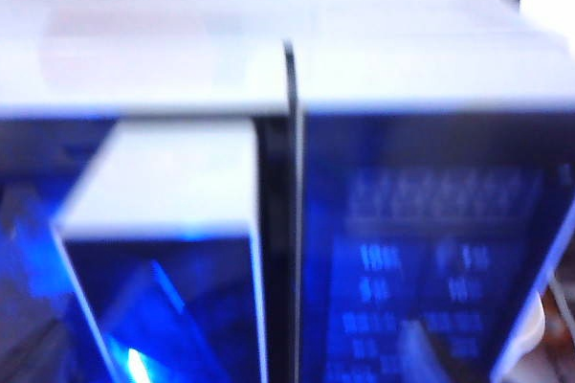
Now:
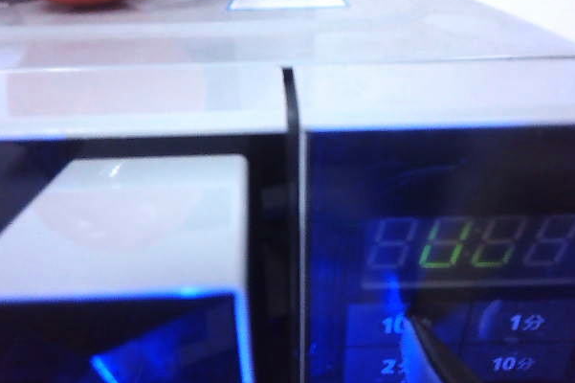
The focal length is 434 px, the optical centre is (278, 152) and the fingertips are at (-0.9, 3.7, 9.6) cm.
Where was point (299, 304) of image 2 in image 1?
[296, 240]
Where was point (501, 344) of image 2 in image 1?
[453, 267]
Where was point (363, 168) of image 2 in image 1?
[346, 137]
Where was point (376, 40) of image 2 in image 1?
[365, 13]
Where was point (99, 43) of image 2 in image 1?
[120, 14]
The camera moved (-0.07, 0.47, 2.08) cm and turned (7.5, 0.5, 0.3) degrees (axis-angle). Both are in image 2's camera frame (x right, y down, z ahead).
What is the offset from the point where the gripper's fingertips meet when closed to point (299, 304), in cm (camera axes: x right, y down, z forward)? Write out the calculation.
Match in image 1: (296, 240)
Lens distortion: small, but the point shifts too little to triangulate reliably
Depth ~ 9.5 cm
Right of the camera = (x - centre x) * depth / focal length = (299 - 278) * 9.5 / 434 = 0.5 cm
Down from the camera = (y - centre y) * depth / focal length = (304 - 152) * 9.5 / 434 = 3.3 cm
From the fingertips = (right, down, depth) - fingertips = (0.5, 3.3, 9.5) - (-0.9, 3.7, 9.6) = (1.4, -0.4, -0.1) cm
Would the fingertips close on that exact spot? yes
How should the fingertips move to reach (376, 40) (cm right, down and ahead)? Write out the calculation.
Match in image 1: (365, 13)
Lens distortion: small
Without the rotation = (365, 13) rotated by (-7.5, -0.5, -0.3) degrees = (358, 73)
Parallax in y = 73 - 40 = 33 px
Pixels from centre = 73 - 152 = -79 px
Depth = (focal length * move down - pixels from centre * move ahead) / parallax = (434 * 0.47 - (-79) * 2.08) / 33 = (203.98 - (-164.32)) / 33 = 368.3 / 33 = 11.2 cm
Right of the camera = (x - centre x) * depth / focal length = (376 - 278) * 11.2 / 434 = 2.5 cm
Down from the camera = (y - centre y) * depth / focal length = (40 - 152) * 11.2 / 434 = -2.9 cm
From the fingertips = (right, down, depth) - fingertips = (2.5, -2.9, 11.2) - (-0.9, 3.7, 9.6) = (3.4, -6.6, 1.6) cm
Would the fingertips close on that exact spot? no
